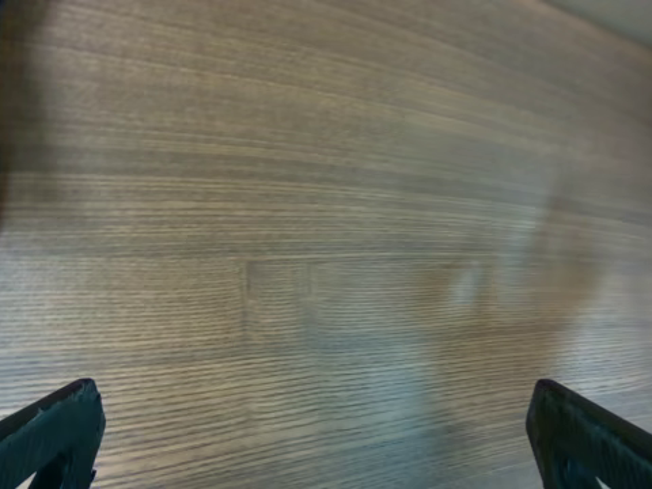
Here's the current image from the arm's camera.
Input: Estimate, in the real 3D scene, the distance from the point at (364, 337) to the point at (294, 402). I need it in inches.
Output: Around 2.2 in.
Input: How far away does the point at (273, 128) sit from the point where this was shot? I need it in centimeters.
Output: The point at (273, 128) sits about 26.6 cm away.
